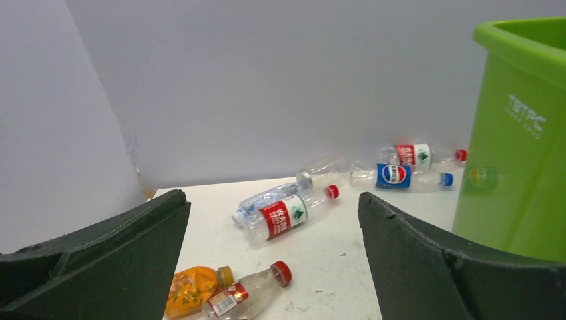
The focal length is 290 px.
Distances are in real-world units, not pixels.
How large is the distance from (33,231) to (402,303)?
0.545 metres

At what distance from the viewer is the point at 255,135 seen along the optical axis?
73.1cm

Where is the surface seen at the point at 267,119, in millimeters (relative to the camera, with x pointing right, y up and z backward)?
(-33, 110, -710)

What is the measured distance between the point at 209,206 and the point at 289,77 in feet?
1.196

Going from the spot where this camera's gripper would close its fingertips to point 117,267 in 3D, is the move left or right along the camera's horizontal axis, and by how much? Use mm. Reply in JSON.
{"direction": "left", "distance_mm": 44}

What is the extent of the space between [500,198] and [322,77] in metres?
0.435

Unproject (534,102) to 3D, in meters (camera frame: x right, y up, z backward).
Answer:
(0.240, 0.058, -0.271)

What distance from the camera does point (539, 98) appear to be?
26.3 centimetres

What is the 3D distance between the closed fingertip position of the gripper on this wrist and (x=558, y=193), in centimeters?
26.6

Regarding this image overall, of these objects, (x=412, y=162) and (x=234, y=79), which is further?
(x=412, y=162)

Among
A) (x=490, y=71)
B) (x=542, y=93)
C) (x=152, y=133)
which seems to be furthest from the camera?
(x=152, y=133)

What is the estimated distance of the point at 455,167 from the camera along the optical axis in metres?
0.747

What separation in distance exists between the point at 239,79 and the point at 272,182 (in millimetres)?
276

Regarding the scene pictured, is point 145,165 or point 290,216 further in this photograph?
point 145,165

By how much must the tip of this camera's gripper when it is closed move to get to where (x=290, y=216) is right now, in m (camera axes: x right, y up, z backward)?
(0.023, -0.089, -0.433)

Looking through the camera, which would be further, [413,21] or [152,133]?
[152,133]

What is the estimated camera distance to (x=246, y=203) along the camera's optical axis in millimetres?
630

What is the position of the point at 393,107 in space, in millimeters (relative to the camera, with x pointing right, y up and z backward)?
(275, 138, -705)

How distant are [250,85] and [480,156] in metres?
0.470

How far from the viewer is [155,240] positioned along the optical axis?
11.1cm

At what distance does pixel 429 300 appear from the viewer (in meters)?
0.077

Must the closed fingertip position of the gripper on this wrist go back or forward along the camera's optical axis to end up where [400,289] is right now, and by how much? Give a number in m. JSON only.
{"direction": "back", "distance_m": 0.054}

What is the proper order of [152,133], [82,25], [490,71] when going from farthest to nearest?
[152,133], [82,25], [490,71]

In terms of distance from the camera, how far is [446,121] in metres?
0.727

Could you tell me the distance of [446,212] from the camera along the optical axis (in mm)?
617

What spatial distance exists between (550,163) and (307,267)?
15.22 inches

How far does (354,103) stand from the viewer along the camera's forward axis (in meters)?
0.696
